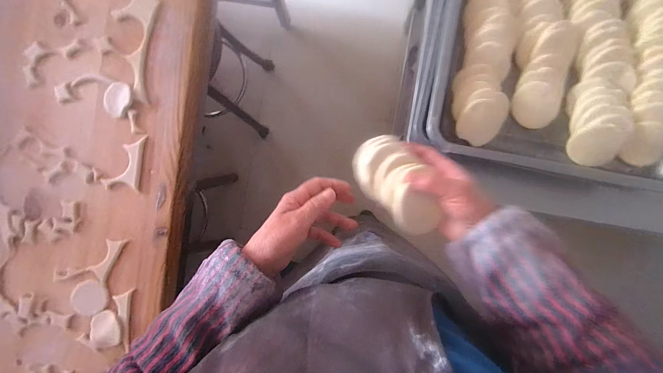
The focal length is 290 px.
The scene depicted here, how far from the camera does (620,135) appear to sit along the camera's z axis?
0.423 metres

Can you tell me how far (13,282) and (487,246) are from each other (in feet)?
2.705

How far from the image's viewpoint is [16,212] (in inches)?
21.56

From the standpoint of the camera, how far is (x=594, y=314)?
0.912 ft

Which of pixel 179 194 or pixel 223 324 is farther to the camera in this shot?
pixel 179 194

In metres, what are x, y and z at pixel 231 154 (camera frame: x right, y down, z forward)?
(-0.449, -0.145, 1.298)

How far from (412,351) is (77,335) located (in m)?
0.658

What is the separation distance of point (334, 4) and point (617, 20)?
132.5 centimetres

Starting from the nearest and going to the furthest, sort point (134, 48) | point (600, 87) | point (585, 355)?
point (585, 355) < point (600, 87) < point (134, 48)

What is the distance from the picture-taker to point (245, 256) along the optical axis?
31.3cm

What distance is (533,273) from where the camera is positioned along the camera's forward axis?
29.9 cm

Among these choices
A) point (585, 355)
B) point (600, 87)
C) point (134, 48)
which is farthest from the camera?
point (134, 48)

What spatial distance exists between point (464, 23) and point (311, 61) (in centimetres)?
117.2

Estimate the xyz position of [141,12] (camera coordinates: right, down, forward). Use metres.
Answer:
(-0.360, -0.329, 0.546)

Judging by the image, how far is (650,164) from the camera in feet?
1.445

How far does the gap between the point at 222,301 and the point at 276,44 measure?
54.92 inches

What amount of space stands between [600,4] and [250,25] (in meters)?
1.275

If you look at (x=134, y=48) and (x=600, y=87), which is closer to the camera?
(x=600, y=87)

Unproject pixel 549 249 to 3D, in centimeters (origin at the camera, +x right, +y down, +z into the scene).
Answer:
(23.3, 6.7, 30.8)

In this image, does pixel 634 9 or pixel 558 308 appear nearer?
pixel 558 308

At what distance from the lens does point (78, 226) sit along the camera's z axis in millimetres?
551

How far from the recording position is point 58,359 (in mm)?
551

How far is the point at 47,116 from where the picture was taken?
22.10 inches
